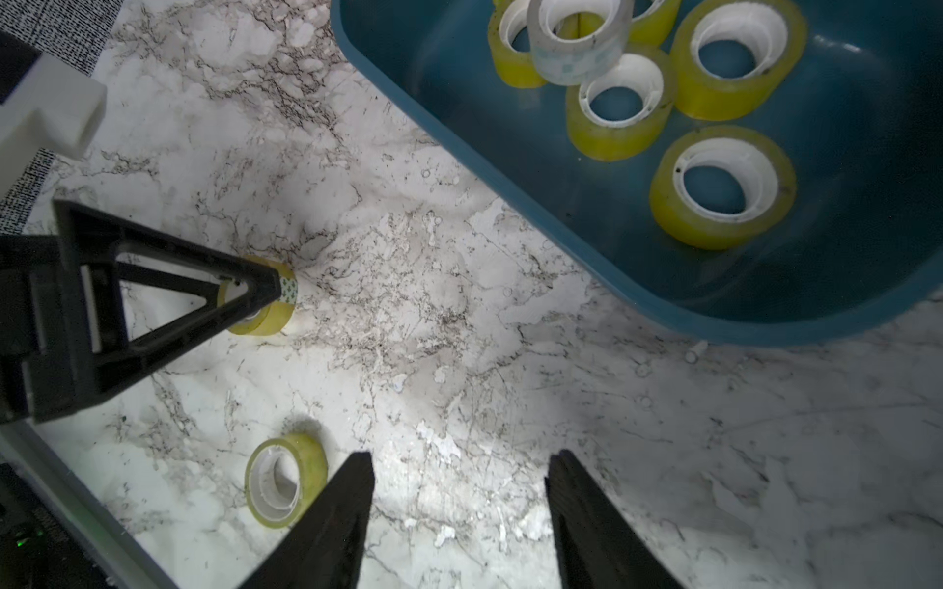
TCP centering move for the tape roll located at column 732, row 148	Right: 11.5 cm / up: 7.5 cm.
forward fingertip travel left to the tape roll located at column 732, row 148	8.9 cm.
